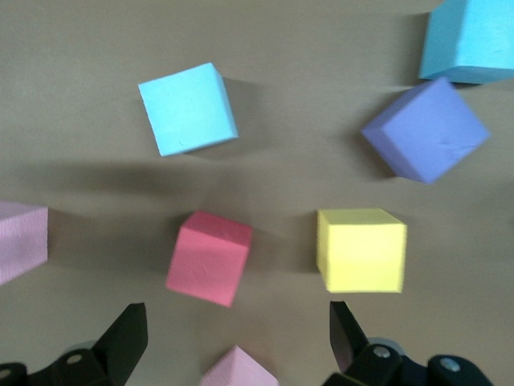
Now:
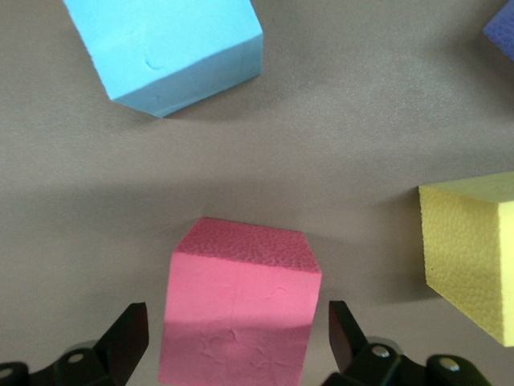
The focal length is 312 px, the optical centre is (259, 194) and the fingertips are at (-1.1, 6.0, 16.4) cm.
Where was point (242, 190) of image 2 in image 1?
[221, 199]
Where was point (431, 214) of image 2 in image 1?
[320, 226]
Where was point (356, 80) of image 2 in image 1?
[290, 148]
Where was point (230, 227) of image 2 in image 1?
[212, 219]
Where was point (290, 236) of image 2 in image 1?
[243, 228]
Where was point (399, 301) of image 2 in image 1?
[301, 272]
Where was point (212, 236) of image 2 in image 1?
[201, 222]
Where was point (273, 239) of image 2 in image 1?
[233, 228]
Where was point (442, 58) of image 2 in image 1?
[338, 142]
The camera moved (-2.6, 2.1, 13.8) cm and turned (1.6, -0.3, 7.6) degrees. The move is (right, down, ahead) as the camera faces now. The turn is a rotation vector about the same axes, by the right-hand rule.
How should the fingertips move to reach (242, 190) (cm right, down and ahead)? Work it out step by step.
In image 1: (221, 199)
Lens distortion: small
Without the rotation = (221, 199) rotated by (-1.6, 0.3, -7.6) degrees = (224, 213)
Shift in y = 213 - 190 = 23 px
Pixels from centre = 213 - 194 = 19 px
Depth = (focal length · move down - pixels from centre · move ahead) / shift = (312 · 2.1 - 19 · 13.8) / 23 = (655.2 - 262.2) / 23 = 393 / 23 = 17.1 cm
Right of the camera = (x - centre x) · depth / focal length = (242 - 259) · 17.1 / 312 = -0.9 cm
Down from the camera = (y - centre y) · depth / focal length = (190 - 194) · 17.1 / 312 = -0.2 cm
From the fingertips = (right, down, depth) - fingertips = (-0.9, -0.2, 17.1) - (-1.1, 6.0, 16.4) = (0.2, -6.2, 0.7) cm
Between the fingers? no
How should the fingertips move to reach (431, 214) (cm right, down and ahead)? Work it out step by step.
In image 1: (320, 226)
Lens distortion: small
Without the rotation = (320, 226) rotated by (-1.6, 0.3, -7.6) degrees = (326, 226)
Shift in x = 326 - 431 = -105 px
Pixels from centre = 326 - 259 = 67 px
Depth = (focal length · move right - pixels from centre · move ahead) / shift = (312 · (-2.6) - 67 · 13.8) / (-105) = (-811.2 - 924.6) / (-105) = -1735.8 / (-105) = 16.5 cm
Right of the camera ≈ 9.2 cm
Down from the camera ≈ 1.1 cm
From the fingertips = (right, down, depth) - fingertips = (9.2, 1.1, 16.5) - (-1.1, 6.0, 16.4) = (10.3, -4.9, 0.1) cm
Between the fingers? no
